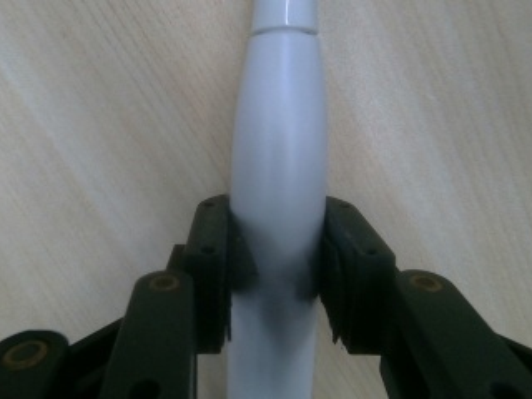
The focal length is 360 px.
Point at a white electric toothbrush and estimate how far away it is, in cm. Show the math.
Location: (278, 167)
Opposite edges: (230, 197), (324, 201)
Size in the image = √((324 - 230)² + (201 - 197)²) = 94 px
Real size ≈ 2.3 cm
Depth = focal length · real size / size in the image = 360 · 2.3 / 94 = 8.8 cm
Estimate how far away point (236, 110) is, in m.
0.095
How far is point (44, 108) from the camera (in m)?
0.101
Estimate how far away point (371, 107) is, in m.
0.102
